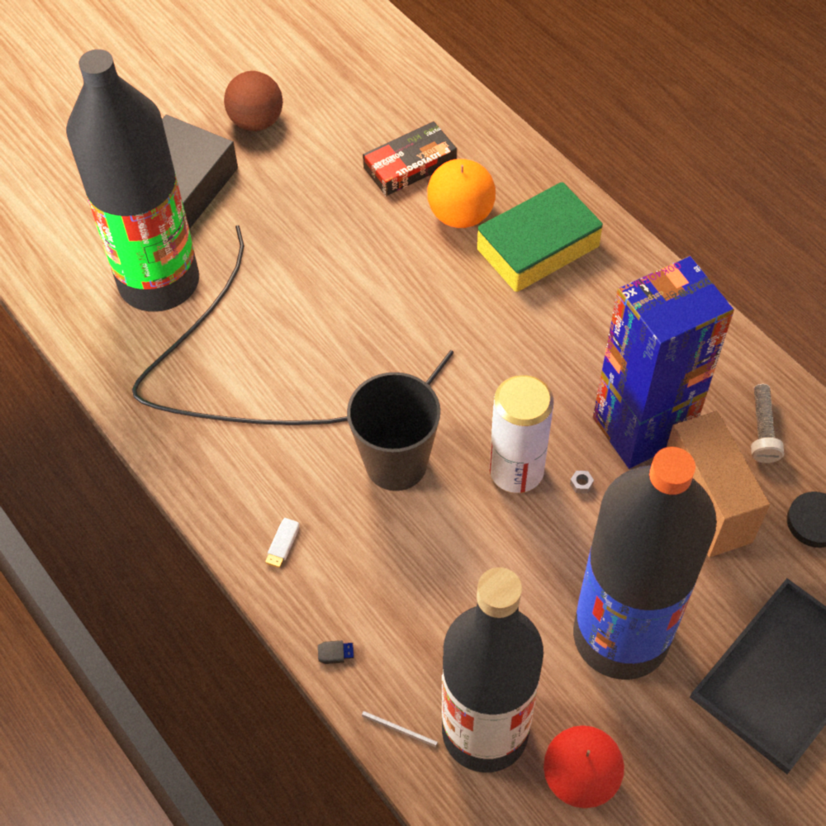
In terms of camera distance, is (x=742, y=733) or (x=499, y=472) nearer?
(x=742, y=733)

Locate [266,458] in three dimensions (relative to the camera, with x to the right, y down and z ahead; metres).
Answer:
(-0.144, 0.045, 1.317)

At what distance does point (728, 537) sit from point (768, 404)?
16.3 centimetres

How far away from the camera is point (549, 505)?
1.286 metres

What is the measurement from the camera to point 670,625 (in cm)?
110.6

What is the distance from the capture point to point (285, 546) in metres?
1.259

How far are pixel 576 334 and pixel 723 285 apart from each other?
1117mm

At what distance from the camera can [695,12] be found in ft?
9.166

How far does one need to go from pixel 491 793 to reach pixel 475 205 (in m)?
0.608

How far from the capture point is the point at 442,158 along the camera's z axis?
1493mm

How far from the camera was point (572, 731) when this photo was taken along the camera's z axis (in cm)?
111.7

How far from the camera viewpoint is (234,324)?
140.2cm

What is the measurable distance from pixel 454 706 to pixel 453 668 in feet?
0.206

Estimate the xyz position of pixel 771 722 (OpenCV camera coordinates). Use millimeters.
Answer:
(312, 269, 1169)

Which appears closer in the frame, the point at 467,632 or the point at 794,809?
the point at 467,632

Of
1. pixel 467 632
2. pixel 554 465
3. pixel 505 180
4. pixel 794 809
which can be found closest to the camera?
pixel 467 632

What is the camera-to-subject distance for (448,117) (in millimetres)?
1551

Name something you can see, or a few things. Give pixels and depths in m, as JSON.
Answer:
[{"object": "tray", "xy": [773, 678], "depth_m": 1.189}]
